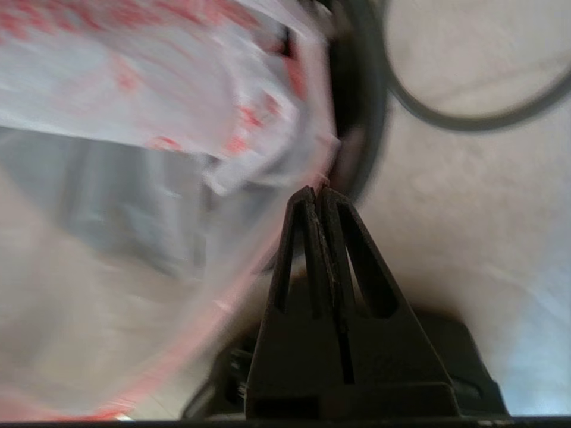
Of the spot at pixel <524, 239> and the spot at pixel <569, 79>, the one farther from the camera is the spot at pixel <524, 239>.
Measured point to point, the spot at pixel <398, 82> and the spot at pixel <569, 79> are 7.5 inches apart.
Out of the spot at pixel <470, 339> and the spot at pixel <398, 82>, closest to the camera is the spot at pixel <398, 82>.
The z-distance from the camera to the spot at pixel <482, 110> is 18.2 inches.
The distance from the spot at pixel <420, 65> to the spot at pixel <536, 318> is 19.4 inches.
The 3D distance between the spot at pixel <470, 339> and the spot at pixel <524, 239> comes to 7.1 inches.
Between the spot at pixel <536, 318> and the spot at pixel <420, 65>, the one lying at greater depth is the spot at pixel <536, 318>.
